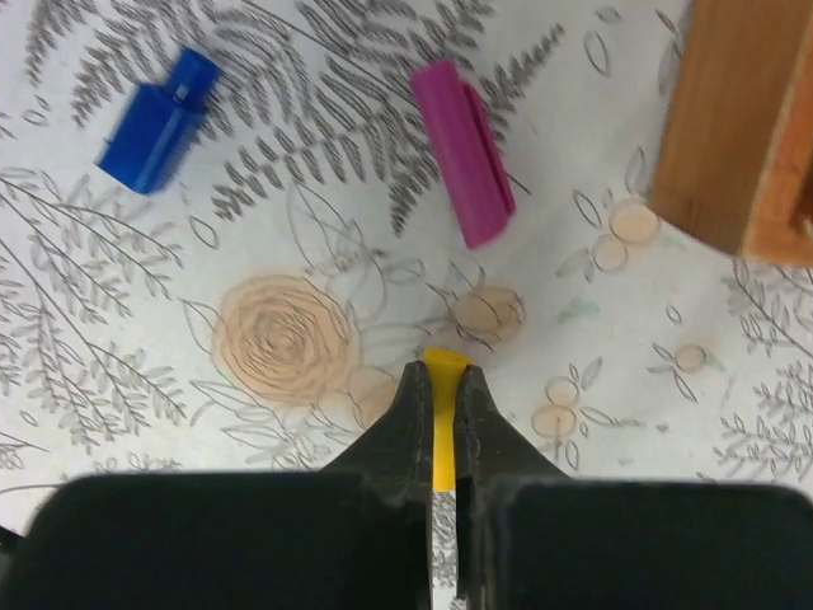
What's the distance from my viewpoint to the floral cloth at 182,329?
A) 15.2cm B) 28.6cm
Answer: A
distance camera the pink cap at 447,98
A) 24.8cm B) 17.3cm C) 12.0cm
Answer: C
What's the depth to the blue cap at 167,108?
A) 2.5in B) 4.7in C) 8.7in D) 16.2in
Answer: B
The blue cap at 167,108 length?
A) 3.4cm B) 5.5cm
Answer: A
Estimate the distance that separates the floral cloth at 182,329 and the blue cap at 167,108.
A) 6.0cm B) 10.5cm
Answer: A
